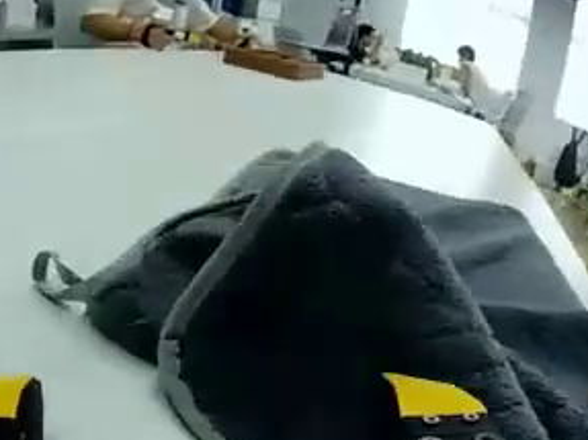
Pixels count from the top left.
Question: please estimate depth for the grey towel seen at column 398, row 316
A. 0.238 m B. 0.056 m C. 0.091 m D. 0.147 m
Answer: D.

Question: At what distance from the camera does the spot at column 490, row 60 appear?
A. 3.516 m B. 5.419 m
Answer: B.

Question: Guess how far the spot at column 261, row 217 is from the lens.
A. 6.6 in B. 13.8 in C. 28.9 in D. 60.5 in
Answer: A.

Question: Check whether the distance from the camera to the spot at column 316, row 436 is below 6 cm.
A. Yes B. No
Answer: B.

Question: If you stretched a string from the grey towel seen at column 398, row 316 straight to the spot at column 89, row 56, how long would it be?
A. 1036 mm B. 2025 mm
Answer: A.

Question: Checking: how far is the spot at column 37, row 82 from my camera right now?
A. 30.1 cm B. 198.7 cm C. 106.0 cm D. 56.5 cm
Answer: D.

